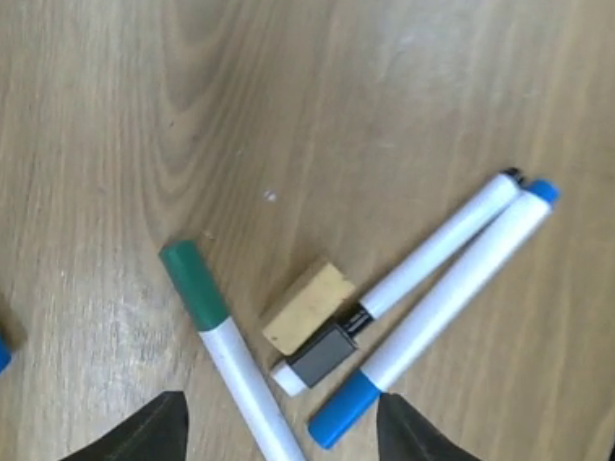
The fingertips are 8.1 centimeters off the table.
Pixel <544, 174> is 0.0 centimeters above the table.
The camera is 22.1 centimeters above the table.
